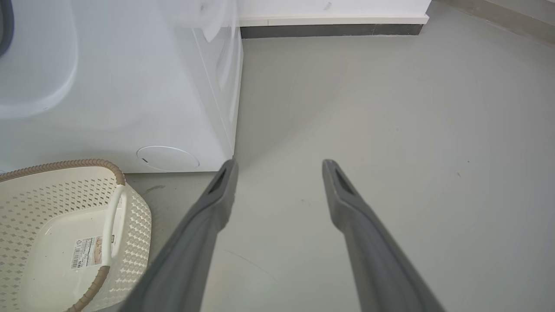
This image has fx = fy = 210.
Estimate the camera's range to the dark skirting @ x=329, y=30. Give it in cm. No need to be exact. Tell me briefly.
79 cm or so.
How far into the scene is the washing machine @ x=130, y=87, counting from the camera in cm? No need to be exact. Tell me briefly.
It's roughly 27 cm from the lens.
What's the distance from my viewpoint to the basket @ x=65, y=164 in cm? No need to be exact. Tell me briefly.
Close to 35 cm.
